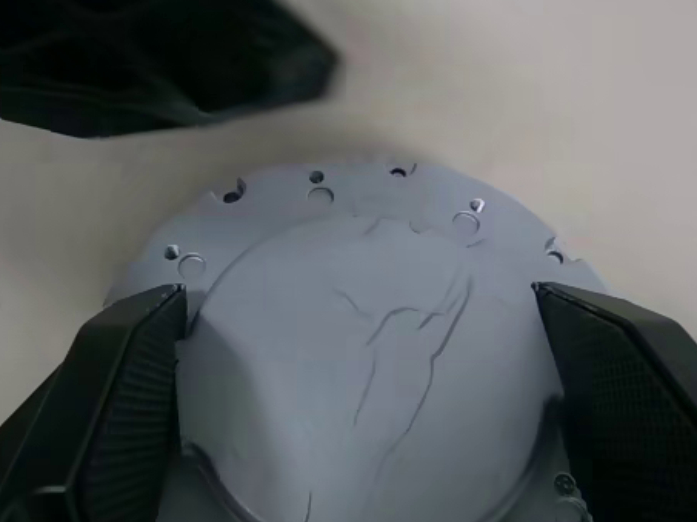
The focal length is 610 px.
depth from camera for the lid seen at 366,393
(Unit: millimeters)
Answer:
about 89 mm
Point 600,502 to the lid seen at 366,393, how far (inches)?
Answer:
about 1.3 in
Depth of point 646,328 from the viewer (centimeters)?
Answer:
about 7.7 cm
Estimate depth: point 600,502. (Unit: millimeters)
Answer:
about 81 mm
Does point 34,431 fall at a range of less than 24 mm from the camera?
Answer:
no
